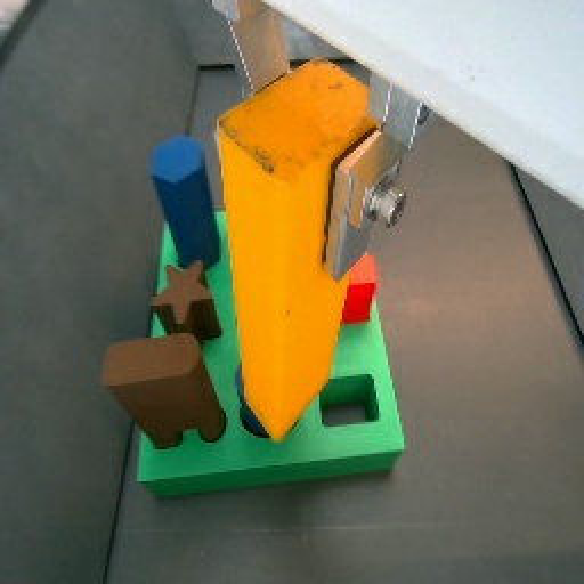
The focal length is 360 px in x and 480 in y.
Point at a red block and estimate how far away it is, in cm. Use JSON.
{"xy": [363, 279], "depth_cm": 31.8}
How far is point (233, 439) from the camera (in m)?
0.312
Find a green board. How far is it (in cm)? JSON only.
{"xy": [354, 427], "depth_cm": 31.3}
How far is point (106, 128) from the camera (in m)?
0.451
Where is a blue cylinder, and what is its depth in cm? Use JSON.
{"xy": [179, 174], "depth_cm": 31.3}
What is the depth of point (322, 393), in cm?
35.2
